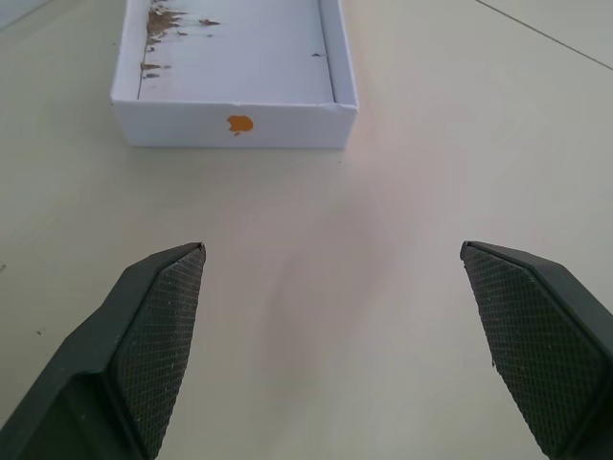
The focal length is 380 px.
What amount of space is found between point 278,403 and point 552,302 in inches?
3.65

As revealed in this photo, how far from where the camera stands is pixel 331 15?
0.210 meters

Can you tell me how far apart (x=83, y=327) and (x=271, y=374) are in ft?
0.272

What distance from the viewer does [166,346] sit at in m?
0.074

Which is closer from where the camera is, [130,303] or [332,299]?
[130,303]

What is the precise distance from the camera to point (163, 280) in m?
0.073

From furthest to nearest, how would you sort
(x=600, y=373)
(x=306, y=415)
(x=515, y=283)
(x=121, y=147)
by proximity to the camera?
(x=121, y=147) > (x=306, y=415) > (x=515, y=283) > (x=600, y=373)

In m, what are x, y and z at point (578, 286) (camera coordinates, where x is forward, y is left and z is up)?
(0.069, -0.051, -0.010)

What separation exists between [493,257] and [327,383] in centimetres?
7.8

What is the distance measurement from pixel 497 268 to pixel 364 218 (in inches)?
3.51

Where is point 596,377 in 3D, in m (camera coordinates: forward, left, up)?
(0.057, -0.045, -0.023)

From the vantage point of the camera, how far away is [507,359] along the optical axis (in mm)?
80

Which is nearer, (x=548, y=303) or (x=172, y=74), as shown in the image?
(x=548, y=303)

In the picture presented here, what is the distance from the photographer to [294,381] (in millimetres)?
133

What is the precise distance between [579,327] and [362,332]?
0.091 meters

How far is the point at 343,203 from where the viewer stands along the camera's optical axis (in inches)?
6.88

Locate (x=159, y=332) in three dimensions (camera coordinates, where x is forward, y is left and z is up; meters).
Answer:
(0.071, 0.027, -0.019)

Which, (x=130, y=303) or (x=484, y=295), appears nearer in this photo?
(x=130, y=303)

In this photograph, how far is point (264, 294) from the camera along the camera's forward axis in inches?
5.79

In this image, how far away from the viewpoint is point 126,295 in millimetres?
67

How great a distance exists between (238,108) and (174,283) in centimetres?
9.7

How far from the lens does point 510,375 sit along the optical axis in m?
0.079

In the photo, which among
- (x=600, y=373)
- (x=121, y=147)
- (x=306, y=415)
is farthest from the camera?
(x=121, y=147)
